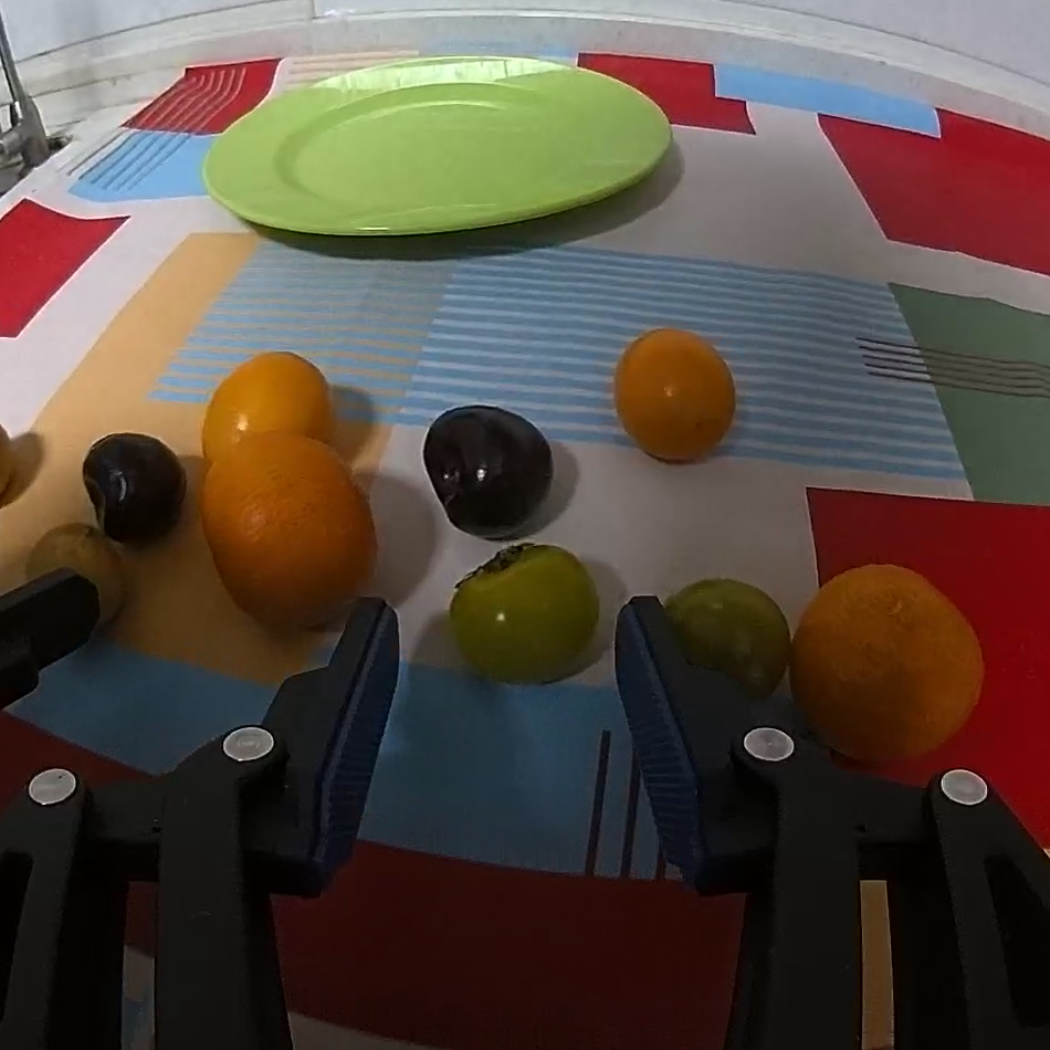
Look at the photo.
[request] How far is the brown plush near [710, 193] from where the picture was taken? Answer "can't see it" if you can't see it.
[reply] can't see it
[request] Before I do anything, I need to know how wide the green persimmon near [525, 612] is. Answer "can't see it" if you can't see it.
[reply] 0.029m.
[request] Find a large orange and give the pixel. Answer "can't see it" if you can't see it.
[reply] [287, 529]
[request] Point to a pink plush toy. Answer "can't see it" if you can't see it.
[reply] can't see it
